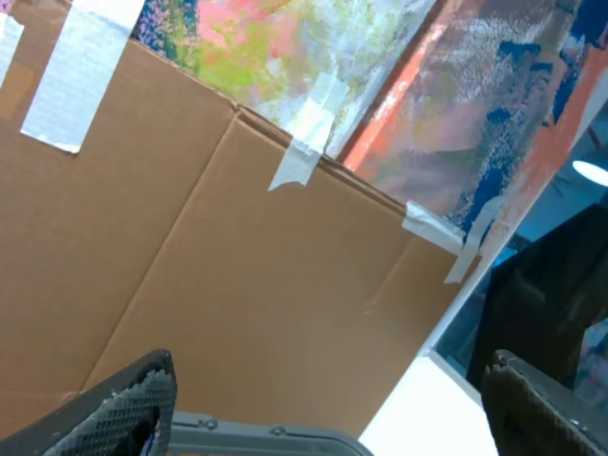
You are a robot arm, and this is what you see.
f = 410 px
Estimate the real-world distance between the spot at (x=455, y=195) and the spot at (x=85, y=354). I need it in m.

Estimated: 0.602 metres.

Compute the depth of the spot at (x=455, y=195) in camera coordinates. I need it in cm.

The camera is 70.6 centimetres from the spot at (x=455, y=195).

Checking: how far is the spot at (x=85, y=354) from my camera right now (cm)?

Depth: 51.3 centimetres.

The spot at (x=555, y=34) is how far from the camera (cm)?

The depth is 64.7 centimetres.

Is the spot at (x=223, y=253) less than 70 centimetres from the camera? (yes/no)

yes

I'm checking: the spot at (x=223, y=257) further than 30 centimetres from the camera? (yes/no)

yes

